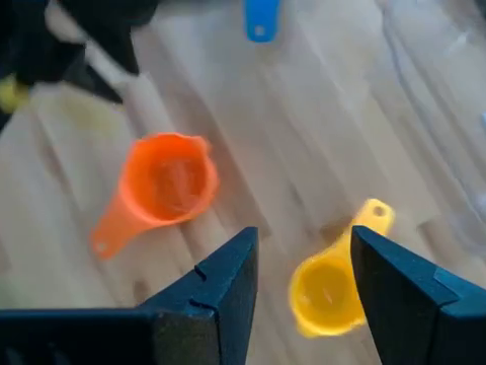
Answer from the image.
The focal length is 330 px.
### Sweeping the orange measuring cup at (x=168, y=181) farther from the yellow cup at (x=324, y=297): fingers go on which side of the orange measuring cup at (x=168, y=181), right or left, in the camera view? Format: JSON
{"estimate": "right"}

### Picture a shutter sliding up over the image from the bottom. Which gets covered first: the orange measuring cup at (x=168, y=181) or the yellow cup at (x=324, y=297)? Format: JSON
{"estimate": "the yellow cup"}

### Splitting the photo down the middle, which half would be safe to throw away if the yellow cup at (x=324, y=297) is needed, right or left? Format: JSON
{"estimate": "left"}

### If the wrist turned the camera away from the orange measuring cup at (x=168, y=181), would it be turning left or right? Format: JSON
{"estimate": "right"}

